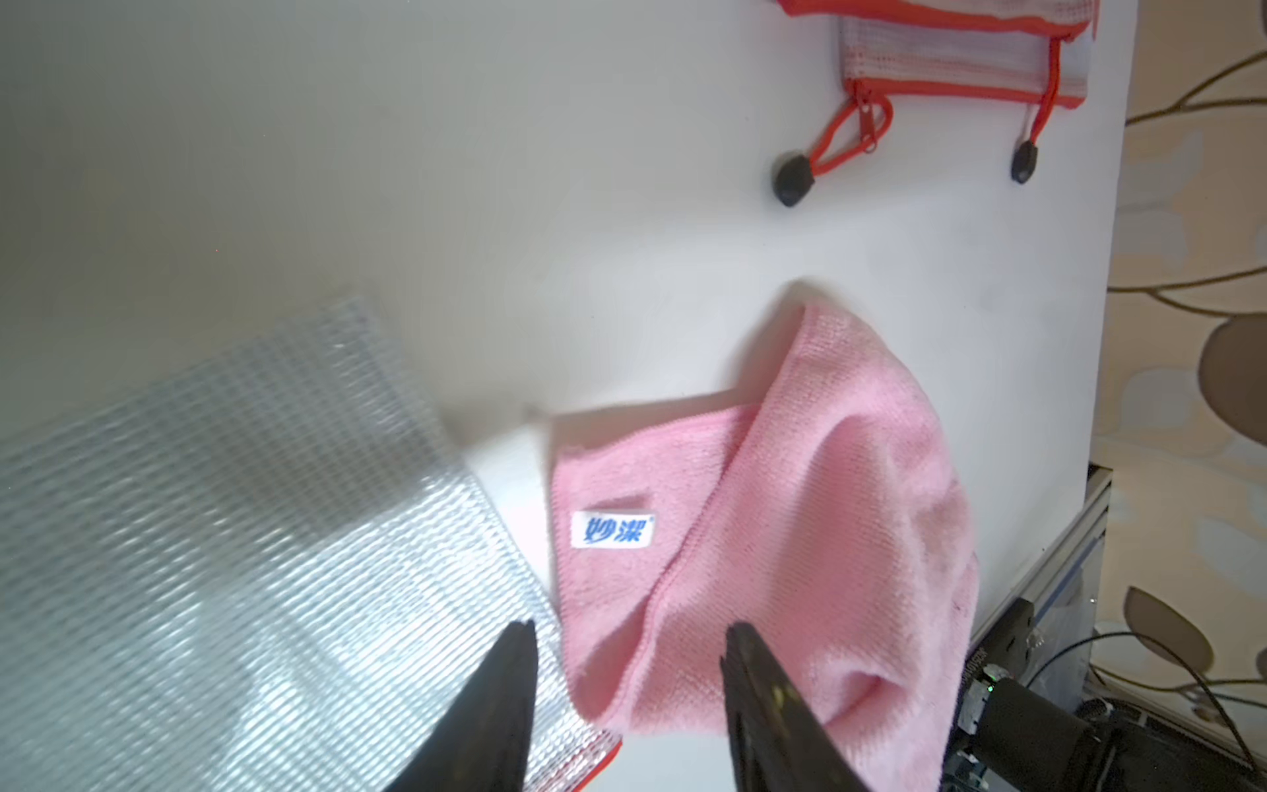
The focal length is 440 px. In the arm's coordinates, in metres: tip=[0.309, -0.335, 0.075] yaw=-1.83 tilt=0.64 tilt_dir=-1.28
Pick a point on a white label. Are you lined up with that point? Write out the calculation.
White label: pixel (612, 530)
Going straight down, the gripper lands at: (536, 536)
Gap right in the image ≈ 0.024 m
Gap up in the image ≈ -0.002 m
Image right, in the arm's axes = (cos(yaw), sin(yaw)) = (cos(-1.83), sin(-1.83)) = (-0.256, -0.967)
Image up, in the arm's axes = (-sin(yaw), cos(yaw)) = (0.967, -0.256)
Move = gap right × image right + gap up × image up = 0.024 × (-0.256, -0.967) + (-0.002) × (0.967, -0.256) = (-0.008, -0.023) m
New position = tip + move = (0.309, -0.335) + (-0.008, -0.023) = (0.301, -0.358) m
Length of the move = √((-0.008)² + (-0.023)²) = 0.024 m
Lined up (within 0.02 m)? 0.024 ≥ 0.02, so no
